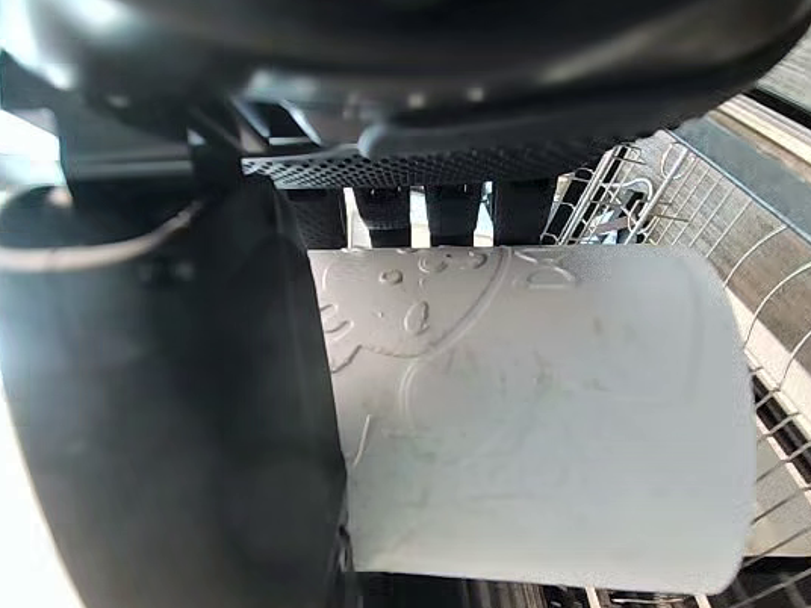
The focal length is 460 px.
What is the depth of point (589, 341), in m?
0.08
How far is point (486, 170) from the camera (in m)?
0.08
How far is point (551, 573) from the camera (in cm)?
7.9
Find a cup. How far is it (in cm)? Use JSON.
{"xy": [537, 413], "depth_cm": 7.2}
